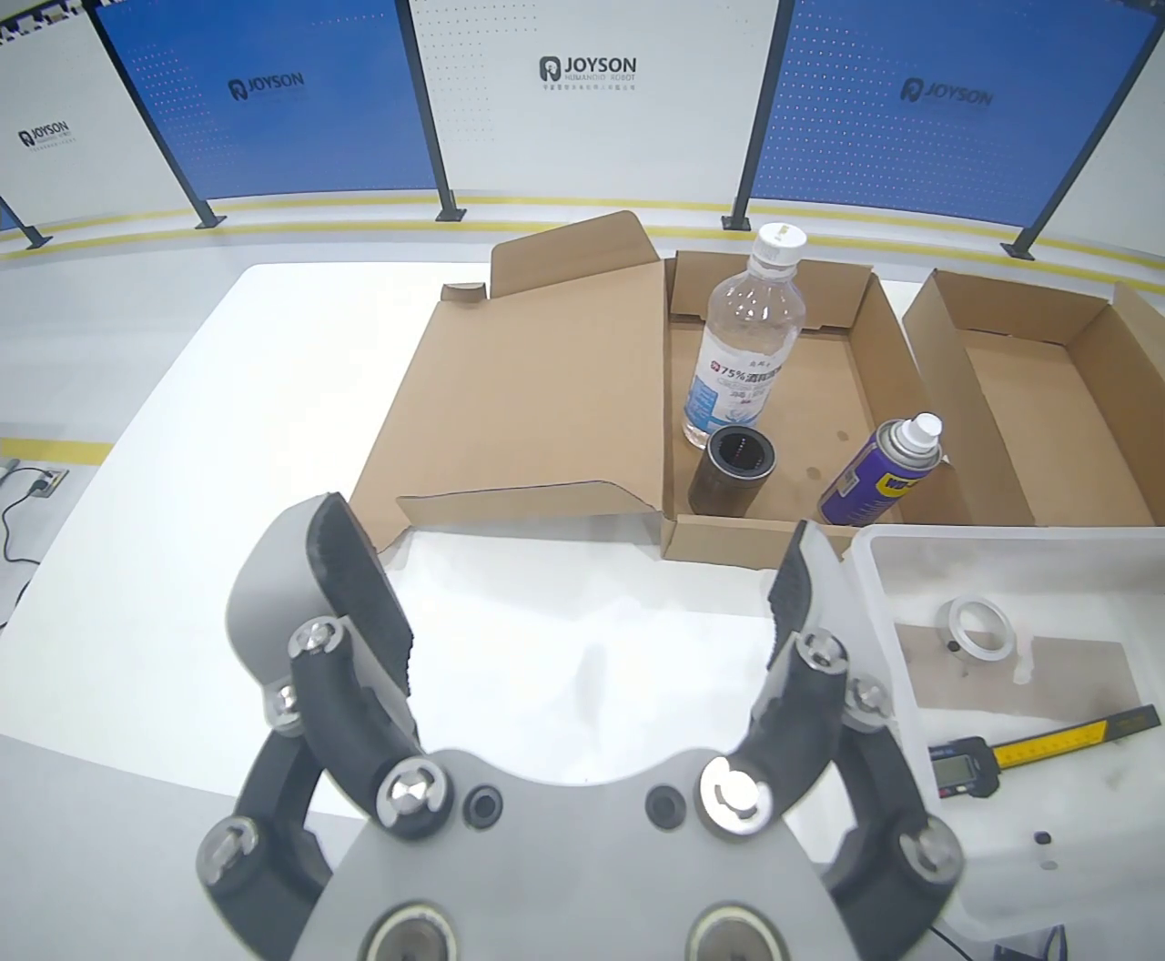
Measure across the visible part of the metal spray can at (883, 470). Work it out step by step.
Actual span ≈ 4.2 cm
Edge pixels: (862, 448), (905, 492)
Apparent span = √((905 - 862)² + (492 - 448)²) = 62 px
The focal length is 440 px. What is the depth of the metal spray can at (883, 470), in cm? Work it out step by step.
Depth = focal length · actual span / apparent span = 440 · 4.2 / 62 = 29.8 cm
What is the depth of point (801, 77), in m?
1.640
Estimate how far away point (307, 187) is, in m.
2.264
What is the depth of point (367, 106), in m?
1.910
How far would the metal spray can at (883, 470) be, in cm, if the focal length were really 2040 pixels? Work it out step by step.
Depth = focal length · actual span / apparent span = 2040 · 4.2 / 62 = 138.2 cm
